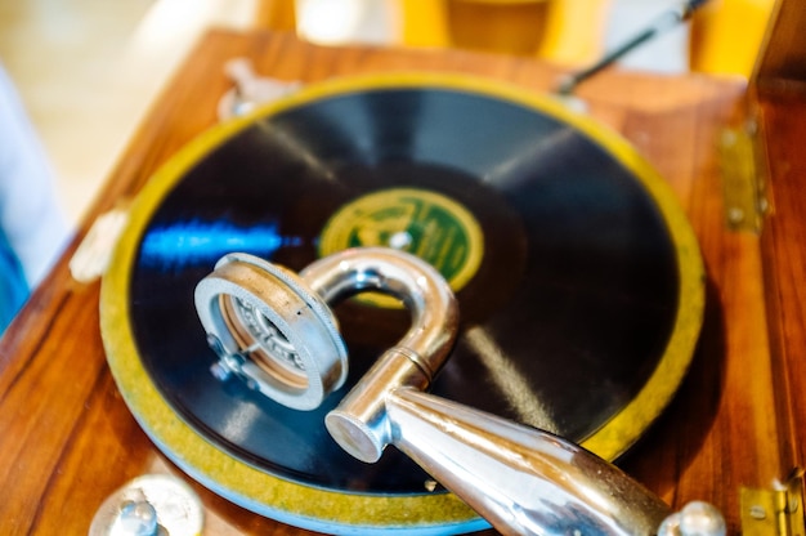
Operator: Looking at this photo, what's the depth of the brass hinge near x=743, y=179?
[A] 17 centimeters
[B] 32 centimeters
[C] 112 centimeters
[D] 60 centimeters
Robot: D
Operator: How far is the yellow record edge from where the picture was taken?
[A] 31 centimeters
[B] 46 centimeters
[C] 68 centimeters
[D] 21 centimeters
Robot: B
Operator: Tell me which of the circular metal ring and the green record label near x=410, y=232 sits nearer to the lens.
[A] the circular metal ring
[B] the green record label
Robot: A
Operator: If I'm looking through this camera, how far away is the spot at x=715, y=130?
[A] 63 centimeters
[B] 92 centimeters
Robot: A
Operator: Which would the camera see as farther away: the spot at x=395, y=235 or the spot at x=650, y=92?
[A] the spot at x=650, y=92
[B] the spot at x=395, y=235
Robot: A
Operator: For this image, determine the depth of the spot at x=464, y=389.
[A] 25 centimeters
[B] 50 centimeters
Robot: B
Operator: Can you measure the circular metal ring near x=272, y=331 to the brass hinge near x=743, y=179?
[A] 7 centimeters
[B] 13 centimeters
[C] 51 centimeters
[D] 26 centimeters
Robot: D
Operator: Please give distance of the yellow record edge near x=379, y=505 from the green record label near x=410, y=232.
[A] 15 centimeters
[B] 9 centimeters
Robot: A
